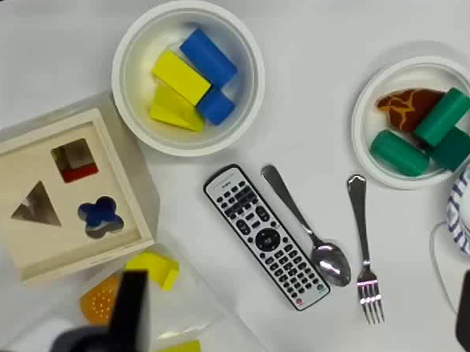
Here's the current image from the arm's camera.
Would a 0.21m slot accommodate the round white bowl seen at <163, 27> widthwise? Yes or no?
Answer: yes
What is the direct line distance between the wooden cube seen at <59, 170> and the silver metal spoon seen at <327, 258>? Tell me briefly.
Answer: Around 0.350m, point to point.
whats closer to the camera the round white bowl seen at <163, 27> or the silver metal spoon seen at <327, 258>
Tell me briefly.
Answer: The round white bowl is the nearer one.
